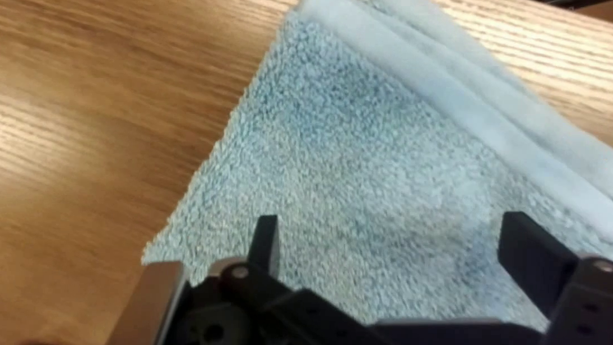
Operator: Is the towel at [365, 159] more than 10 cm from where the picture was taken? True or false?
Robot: True
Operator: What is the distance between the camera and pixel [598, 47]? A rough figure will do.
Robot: 17 cm.
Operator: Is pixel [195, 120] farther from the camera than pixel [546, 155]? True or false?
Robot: True
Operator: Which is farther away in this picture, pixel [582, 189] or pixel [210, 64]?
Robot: Pixel [210, 64].
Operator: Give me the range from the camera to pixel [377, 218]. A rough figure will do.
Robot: Looks like 18 cm.
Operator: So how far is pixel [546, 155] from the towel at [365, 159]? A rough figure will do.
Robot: Straight line: 7 cm.
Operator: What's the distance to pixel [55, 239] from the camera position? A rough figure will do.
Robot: 23 cm from the camera.
